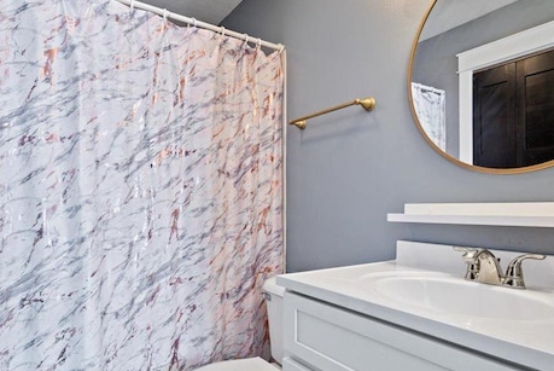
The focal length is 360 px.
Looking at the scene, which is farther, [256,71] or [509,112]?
[256,71]

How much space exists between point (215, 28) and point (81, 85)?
72cm

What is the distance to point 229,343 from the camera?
1787 mm

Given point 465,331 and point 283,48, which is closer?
point 465,331

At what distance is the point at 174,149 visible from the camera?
5.51 ft

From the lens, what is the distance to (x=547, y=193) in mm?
929

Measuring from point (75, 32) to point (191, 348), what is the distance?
1451 mm

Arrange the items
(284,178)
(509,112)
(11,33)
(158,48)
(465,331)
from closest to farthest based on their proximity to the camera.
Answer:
(465,331)
(509,112)
(11,33)
(158,48)
(284,178)

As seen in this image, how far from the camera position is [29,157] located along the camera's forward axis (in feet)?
4.58

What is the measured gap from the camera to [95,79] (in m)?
1.53

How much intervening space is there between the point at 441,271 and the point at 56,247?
4.60 ft

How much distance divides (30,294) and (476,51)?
1.77m

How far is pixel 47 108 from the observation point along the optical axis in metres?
1.43

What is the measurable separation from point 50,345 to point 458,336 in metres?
1.48

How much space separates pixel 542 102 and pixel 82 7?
1664 millimetres

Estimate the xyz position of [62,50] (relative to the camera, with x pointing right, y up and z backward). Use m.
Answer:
(-0.84, 0.53, -1.47)

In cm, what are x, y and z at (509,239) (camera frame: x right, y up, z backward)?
(65, -15, -99)

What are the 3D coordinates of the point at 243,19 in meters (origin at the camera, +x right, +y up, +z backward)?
(-0.22, 1.07, -2.40)

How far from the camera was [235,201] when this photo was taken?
1834mm

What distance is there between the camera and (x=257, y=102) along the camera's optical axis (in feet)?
6.32

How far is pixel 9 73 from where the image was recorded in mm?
1378

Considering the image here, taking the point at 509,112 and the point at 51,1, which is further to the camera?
the point at 51,1

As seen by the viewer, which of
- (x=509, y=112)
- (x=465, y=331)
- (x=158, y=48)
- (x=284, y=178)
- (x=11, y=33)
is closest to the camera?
(x=465, y=331)
